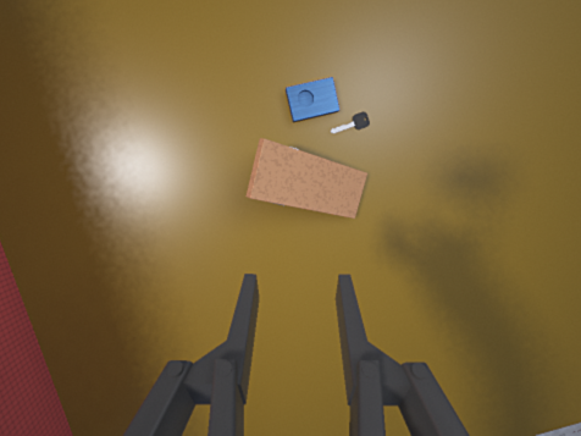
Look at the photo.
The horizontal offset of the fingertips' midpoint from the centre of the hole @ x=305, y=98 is 14.8 centimeters.
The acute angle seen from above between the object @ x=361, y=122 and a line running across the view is 20°.
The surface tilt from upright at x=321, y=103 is 90°.
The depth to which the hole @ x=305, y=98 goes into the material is 0.6 centimeters.
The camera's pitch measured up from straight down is 10°.
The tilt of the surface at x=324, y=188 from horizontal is 28°.
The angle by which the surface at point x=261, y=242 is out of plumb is 90°.
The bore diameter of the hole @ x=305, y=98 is 2.1 centimeters.
